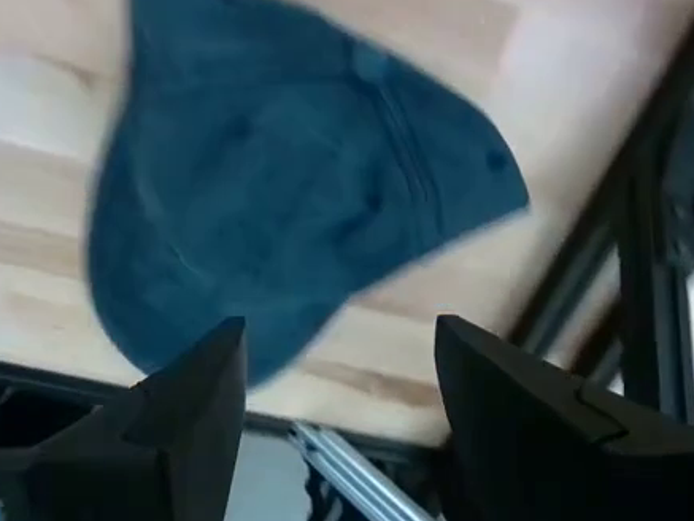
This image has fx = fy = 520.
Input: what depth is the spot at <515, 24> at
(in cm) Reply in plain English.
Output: In this image, the depth of the spot at <515, 24> is roughly 25.4 cm.
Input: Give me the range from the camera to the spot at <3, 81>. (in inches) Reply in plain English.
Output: The spot at <3, 81> lies at roughly 9.1 in from the camera.
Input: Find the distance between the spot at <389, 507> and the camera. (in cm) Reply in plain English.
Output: Seen from the camera, the spot at <389, 507> lies at a depth of 33.2 cm.
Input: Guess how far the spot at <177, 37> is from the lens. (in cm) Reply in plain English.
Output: The spot at <177, 37> is at a depth of 22.3 cm.
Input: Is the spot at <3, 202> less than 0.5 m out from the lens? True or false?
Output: True.
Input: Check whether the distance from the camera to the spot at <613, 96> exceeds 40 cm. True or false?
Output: False.
